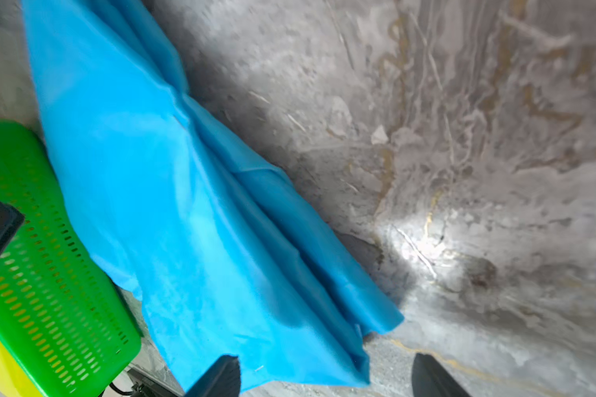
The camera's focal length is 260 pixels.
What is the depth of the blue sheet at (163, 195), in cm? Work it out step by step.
Actual size ~ 20.7 cm
Edges: (25, 29), (320, 384)
Apparent size = sqrt((320 - 25)**2 + (384 - 29)**2) = 462 px
Depth = focal length * actual size / apparent size = 260 * 20.7 / 462 = 11.6 cm
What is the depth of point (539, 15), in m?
0.064
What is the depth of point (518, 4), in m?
0.065
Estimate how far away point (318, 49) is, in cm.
9.4
